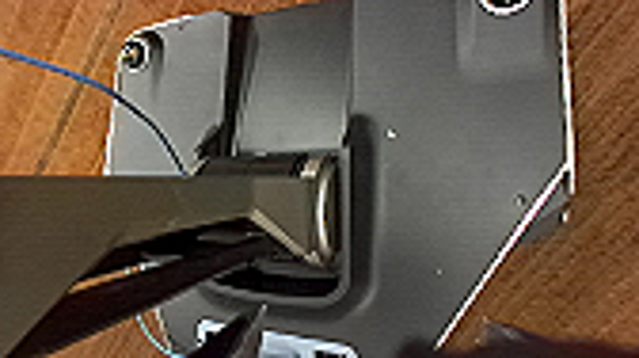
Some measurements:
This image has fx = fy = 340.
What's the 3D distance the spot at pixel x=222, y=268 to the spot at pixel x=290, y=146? 10.3 inches
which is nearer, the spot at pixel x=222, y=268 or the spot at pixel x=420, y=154 the spot at pixel x=222, y=268
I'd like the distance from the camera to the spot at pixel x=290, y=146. 19.2 inches
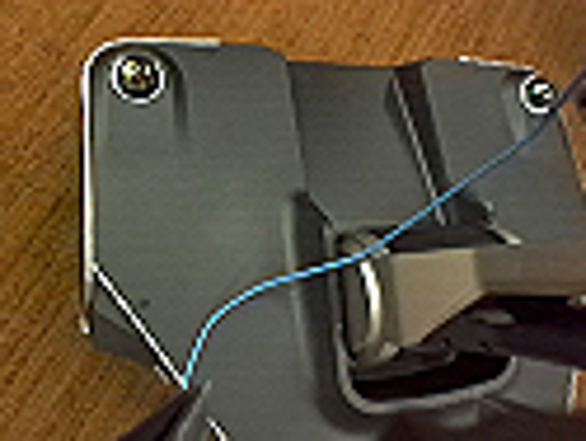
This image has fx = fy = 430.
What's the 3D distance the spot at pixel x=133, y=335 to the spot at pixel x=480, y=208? 17.1 inches
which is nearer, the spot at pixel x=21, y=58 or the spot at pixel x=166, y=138 the spot at pixel x=166, y=138
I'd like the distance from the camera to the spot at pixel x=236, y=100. 18.3 inches
